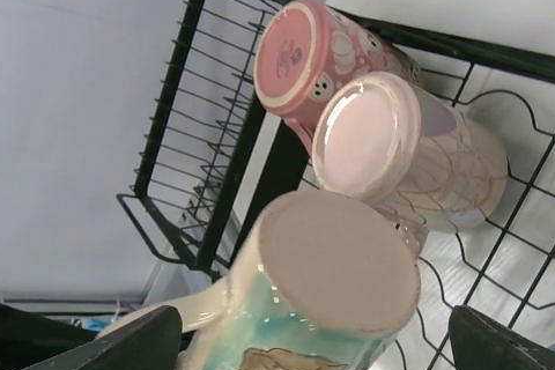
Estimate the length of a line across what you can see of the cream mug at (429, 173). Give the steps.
Real span ≈ 13.6 cm
Endpoints: (326, 108), (489, 212)
Apparent span = √((489 − 326)² + (212 − 108)²) = 193 px
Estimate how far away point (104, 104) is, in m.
0.56
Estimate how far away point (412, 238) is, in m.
0.34
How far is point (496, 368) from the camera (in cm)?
11.1
